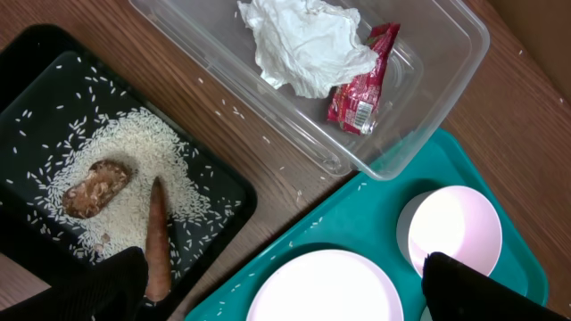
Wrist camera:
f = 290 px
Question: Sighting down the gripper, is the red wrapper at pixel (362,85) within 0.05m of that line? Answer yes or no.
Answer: No.

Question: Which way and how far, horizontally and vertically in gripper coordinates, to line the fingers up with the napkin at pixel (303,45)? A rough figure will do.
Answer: The in-plane displacement from the gripper axis to the napkin at pixel (303,45) amounts to 0.02m right and 0.05m up.

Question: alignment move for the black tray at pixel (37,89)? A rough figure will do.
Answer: Shift 0.25m left and 0.01m up.

